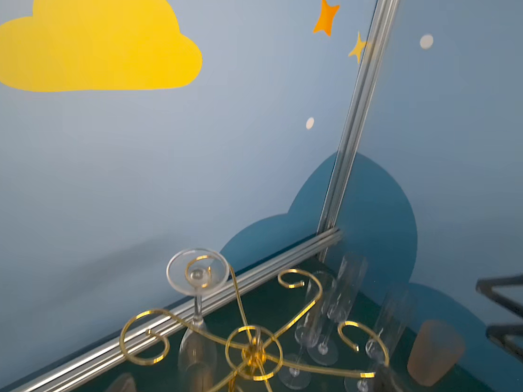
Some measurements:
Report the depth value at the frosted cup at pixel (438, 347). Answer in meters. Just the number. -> 0.611
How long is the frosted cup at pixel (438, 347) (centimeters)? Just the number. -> 12.4
